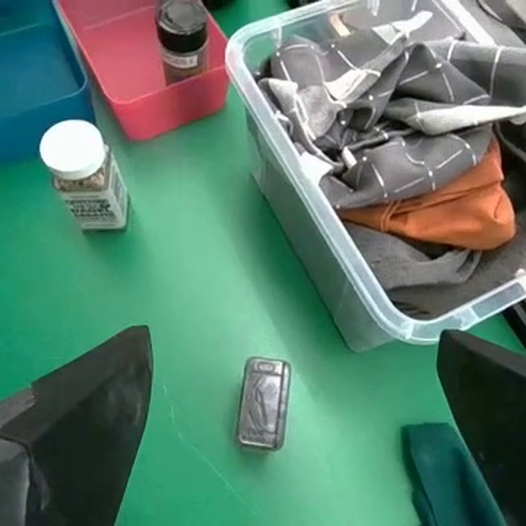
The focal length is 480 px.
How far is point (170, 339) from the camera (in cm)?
40.8
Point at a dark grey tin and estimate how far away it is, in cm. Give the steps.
Location: (263, 402)
Edges: (258, 449), (270, 358)
Apparent size = √((270 − 258)² + (449 − 358)²) = 92 px
Real size ≈ 5.8 cm
Distance from the camera = focal length × real size ÷ apparent size = 480 × 5.8 ÷ 92 = 30.3 cm
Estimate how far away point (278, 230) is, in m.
0.45
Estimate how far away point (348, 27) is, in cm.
36.5
